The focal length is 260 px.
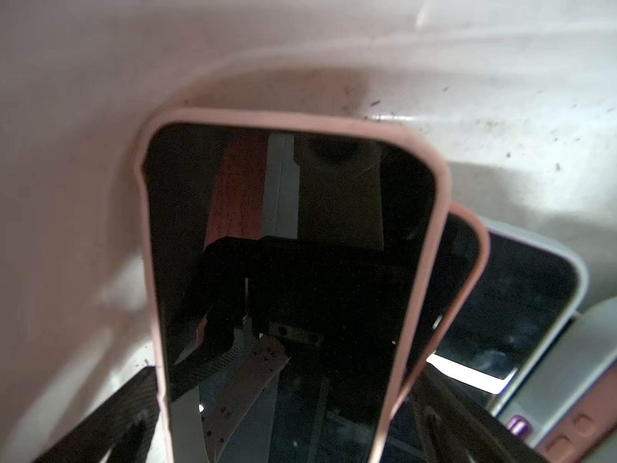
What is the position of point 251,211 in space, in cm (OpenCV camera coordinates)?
(-2.0, -0.6, 8.8)

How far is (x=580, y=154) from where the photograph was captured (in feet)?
0.32

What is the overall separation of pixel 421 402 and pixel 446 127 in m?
0.09

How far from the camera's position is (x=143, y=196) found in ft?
0.22

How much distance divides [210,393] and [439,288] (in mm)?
94

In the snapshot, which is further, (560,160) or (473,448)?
(560,160)

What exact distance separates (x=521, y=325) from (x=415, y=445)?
0.06 meters

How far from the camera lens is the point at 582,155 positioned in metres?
0.10

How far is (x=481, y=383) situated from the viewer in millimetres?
98

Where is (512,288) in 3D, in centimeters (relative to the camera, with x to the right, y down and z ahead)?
(6.2, 1.6, 8.5)

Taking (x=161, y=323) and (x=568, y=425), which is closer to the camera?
(x=161, y=323)

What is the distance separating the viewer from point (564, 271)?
0.08 m

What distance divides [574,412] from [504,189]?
0.272 ft

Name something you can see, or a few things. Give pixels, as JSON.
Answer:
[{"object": "pink-cased phone", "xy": [280, 280]}]

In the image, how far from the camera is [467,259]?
75 millimetres

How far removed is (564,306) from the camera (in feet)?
0.28

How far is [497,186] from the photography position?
97mm
